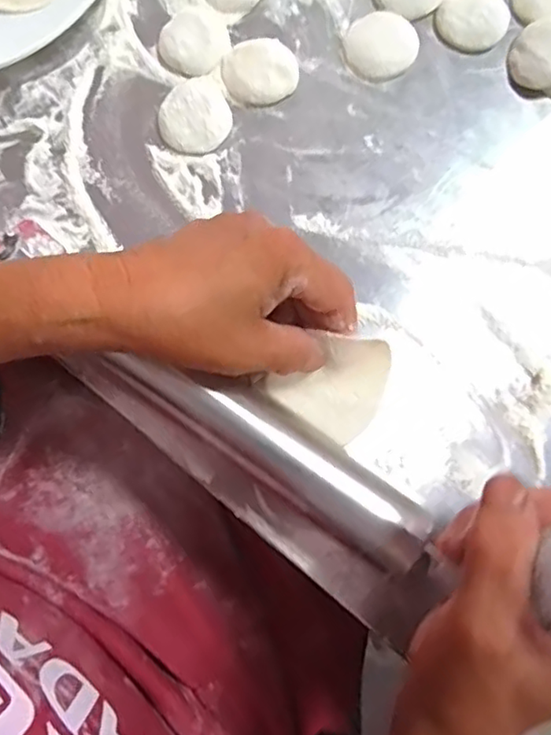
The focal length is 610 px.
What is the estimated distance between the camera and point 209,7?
33.9 cm

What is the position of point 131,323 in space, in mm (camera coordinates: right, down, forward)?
(-53, -16, 223)

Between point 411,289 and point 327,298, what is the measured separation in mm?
77

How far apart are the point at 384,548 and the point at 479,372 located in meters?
0.105

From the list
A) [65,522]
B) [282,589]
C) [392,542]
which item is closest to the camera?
[392,542]

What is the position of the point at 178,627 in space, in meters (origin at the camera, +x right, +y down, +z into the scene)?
(-0.054, 0.142, 0.352)

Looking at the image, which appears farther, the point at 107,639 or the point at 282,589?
the point at 282,589

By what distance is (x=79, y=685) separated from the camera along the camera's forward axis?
0.883 feet

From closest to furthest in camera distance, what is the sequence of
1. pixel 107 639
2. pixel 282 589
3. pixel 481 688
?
pixel 481 688 < pixel 107 639 < pixel 282 589

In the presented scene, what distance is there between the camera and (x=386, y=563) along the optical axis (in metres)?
0.274

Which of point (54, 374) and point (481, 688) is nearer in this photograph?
point (481, 688)

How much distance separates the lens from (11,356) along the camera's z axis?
8.96 inches

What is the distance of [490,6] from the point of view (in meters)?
0.336

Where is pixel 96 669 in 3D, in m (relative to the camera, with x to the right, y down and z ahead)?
(-0.081, 0.135, 0.289)

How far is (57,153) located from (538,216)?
0.265 meters

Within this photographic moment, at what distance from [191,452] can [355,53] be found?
0.780 feet

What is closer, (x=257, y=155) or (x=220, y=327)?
(x=220, y=327)

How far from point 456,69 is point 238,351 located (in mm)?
223

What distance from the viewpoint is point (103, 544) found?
0.355m

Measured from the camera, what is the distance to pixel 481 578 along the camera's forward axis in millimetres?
209

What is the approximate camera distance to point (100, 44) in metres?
0.335

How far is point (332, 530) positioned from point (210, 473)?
0.219ft

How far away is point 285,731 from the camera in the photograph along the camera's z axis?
356 mm
